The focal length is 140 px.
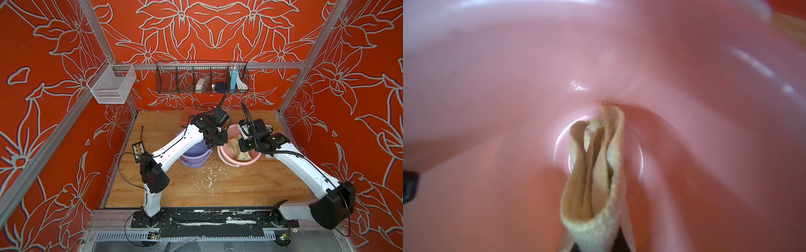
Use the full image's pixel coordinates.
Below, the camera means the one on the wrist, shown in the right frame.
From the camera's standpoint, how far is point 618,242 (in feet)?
0.173

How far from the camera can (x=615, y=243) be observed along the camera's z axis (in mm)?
52

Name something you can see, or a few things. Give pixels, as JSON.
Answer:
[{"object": "cream-beige cloth", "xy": [595, 175]}]
